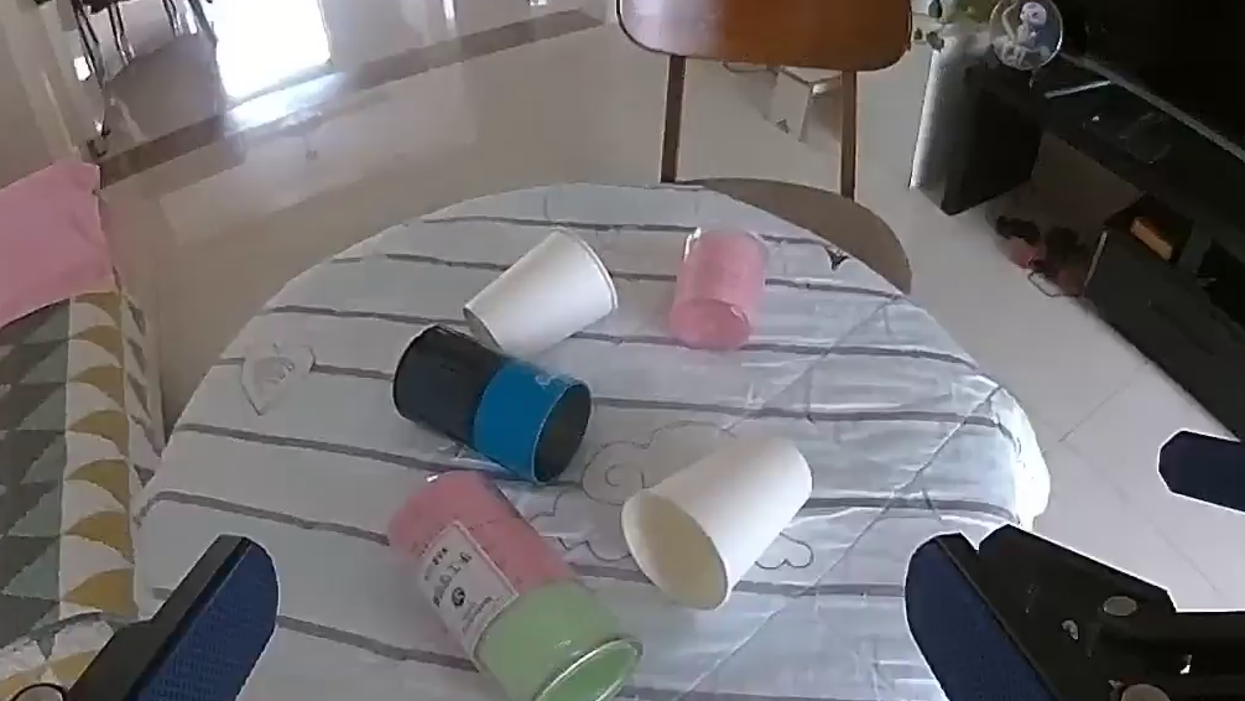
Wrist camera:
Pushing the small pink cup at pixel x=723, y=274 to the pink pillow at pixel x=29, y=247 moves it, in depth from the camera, farther
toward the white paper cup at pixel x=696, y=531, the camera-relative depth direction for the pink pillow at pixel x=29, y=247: closer
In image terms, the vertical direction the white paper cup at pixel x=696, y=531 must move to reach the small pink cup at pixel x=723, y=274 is up.
